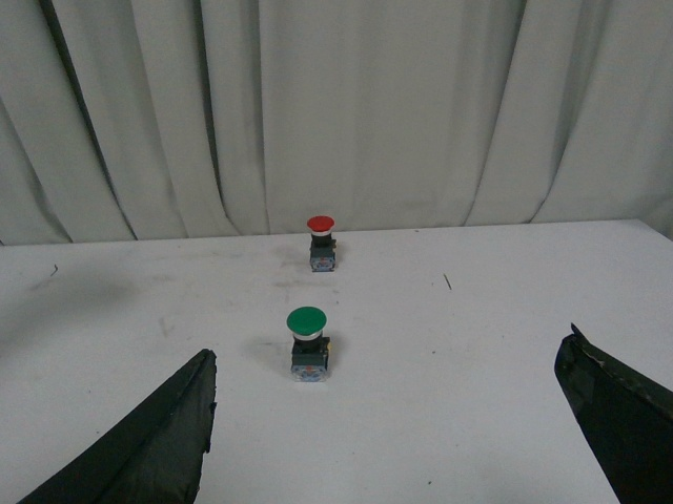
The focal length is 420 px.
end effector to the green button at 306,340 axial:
22.6cm.
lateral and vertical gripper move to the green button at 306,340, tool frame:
Left 3.8cm, down 19.6cm.
